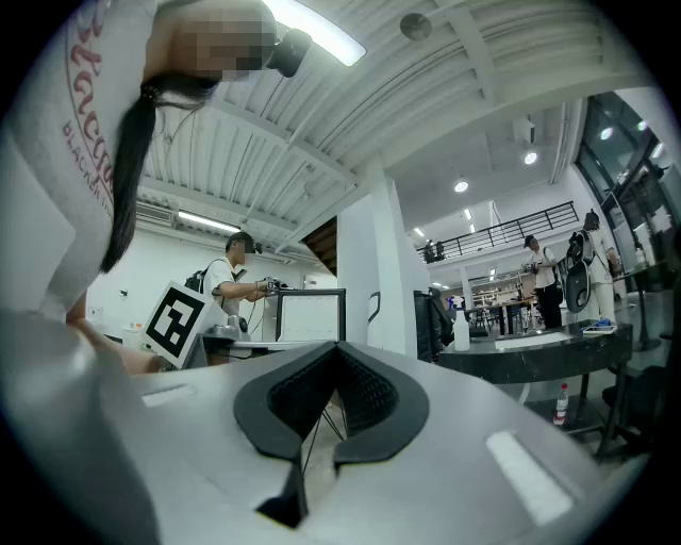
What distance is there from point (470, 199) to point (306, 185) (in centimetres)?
672.9

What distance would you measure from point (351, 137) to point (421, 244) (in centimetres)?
752.4

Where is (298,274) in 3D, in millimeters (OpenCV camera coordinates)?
(-1284, 119, 4707)

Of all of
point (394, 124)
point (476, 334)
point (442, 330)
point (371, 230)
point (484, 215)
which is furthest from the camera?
point (484, 215)

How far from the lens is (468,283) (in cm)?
511.9

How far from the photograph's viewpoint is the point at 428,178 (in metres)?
4.764

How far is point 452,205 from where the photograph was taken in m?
5.738

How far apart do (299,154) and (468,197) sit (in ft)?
22.419

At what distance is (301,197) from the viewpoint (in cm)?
237.5

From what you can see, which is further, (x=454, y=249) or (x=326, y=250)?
(x=454, y=249)

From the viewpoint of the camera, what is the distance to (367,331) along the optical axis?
1.957 m

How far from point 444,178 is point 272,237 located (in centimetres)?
585.6

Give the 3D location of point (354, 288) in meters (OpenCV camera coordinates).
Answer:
(0.175, 0.247, 2.083)

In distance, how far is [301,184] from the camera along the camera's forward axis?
2.114 m

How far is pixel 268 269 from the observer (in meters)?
4.205

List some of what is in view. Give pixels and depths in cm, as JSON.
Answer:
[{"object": "spray bottle", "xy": [460, 329], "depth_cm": 68.0}]

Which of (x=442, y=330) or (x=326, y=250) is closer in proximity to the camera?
(x=442, y=330)

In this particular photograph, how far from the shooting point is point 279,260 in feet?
13.950
